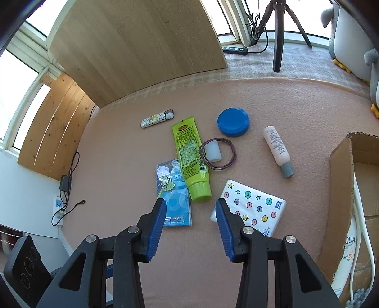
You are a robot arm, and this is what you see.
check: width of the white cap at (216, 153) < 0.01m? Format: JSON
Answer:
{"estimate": false}
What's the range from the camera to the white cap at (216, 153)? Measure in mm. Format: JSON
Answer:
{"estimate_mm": 206}
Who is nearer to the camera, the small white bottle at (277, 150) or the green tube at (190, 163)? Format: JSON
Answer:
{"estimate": "small white bottle"}
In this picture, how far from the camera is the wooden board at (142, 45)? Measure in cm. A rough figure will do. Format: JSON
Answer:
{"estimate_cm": 25}
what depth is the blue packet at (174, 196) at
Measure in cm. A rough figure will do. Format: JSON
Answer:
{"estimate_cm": 22}
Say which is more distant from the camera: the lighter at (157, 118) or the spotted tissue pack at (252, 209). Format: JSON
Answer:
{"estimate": "lighter"}
